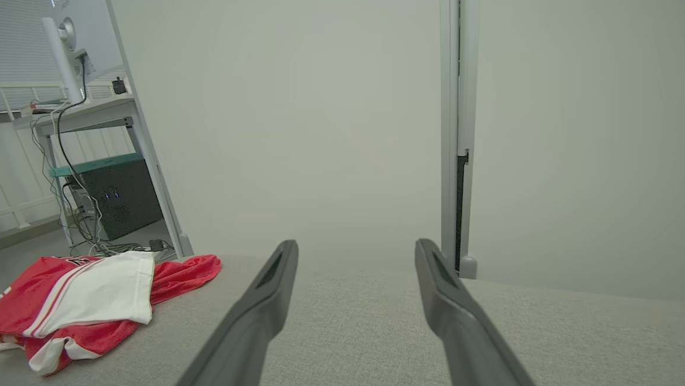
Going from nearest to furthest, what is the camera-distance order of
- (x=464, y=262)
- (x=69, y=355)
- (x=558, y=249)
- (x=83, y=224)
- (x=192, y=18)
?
(x=69, y=355)
(x=558, y=249)
(x=464, y=262)
(x=192, y=18)
(x=83, y=224)

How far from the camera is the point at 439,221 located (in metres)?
0.710

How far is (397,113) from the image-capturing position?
68.2cm

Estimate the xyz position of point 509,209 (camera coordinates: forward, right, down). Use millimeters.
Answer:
(633, 372, 37)

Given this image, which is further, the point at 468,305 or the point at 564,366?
the point at 564,366

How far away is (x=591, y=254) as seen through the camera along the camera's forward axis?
0.585 m

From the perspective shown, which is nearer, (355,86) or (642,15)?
(642,15)

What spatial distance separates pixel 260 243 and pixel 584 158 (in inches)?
35.54

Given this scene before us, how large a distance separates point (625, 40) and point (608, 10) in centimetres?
5.9

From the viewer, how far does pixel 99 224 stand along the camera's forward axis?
1883 mm

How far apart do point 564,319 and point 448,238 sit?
42.2cm

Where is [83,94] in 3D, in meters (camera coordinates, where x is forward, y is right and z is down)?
(1.405, -1.225, -0.464)

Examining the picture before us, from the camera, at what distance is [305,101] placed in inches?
30.31

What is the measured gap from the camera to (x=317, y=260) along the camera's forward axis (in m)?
0.900

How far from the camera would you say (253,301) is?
75mm

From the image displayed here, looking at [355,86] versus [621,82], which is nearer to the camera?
[621,82]

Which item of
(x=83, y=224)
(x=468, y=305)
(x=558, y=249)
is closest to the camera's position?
(x=468, y=305)

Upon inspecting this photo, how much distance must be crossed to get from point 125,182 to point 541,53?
2438 millimetres

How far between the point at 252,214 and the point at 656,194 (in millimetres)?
1005

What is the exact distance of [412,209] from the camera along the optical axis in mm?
730

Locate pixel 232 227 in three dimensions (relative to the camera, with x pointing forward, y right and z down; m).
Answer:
(1.020, -0.389, 0.123)

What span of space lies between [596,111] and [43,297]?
2.970ft

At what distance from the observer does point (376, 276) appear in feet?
1.434
